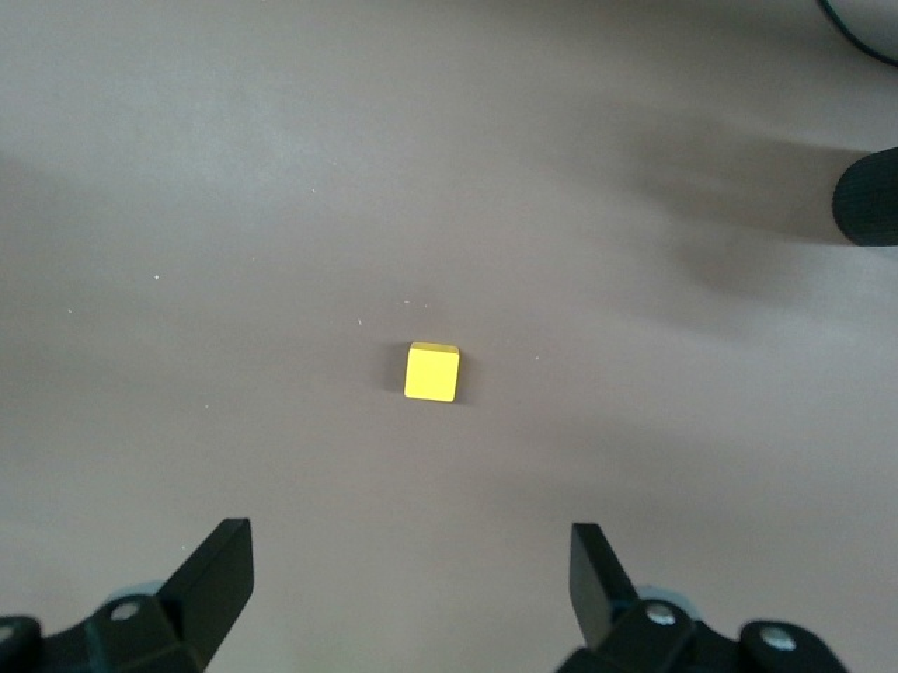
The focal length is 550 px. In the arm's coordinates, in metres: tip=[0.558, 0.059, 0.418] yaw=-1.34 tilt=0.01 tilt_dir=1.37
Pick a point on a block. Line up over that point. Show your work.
Block: at (432, 373)
Where the gripper would land: (440, 357)
Offset right in the picture ≈ -0.008 m
Offset up in the picture ≈ -0.016 m
Picture right, in the arm's axes = (cos(yaw), sin(yaw)) = (cos(-1.34), sin(-1.34)) = (0.229, -0.973)
Picture up, in the arm's axes = (-sin(yaw), cos(yaw)) = (0.973, 0.229)
Move = offset right × picture right + offset up × picture up = -0.008 × (0.229, -0.973) + (-0.016) × (0.973, 0.229) = (-0.017, 0.004) m
New position = tip + move = (0.558, 0.059) + (-0.017, 0.004) = (0.541, 0.063) m
Length of the move = √((-0.017)² + 0.004²) = 0.017 m
Lined up to begin with (within 0.02 m)? 0.017 < 0.02, so yes
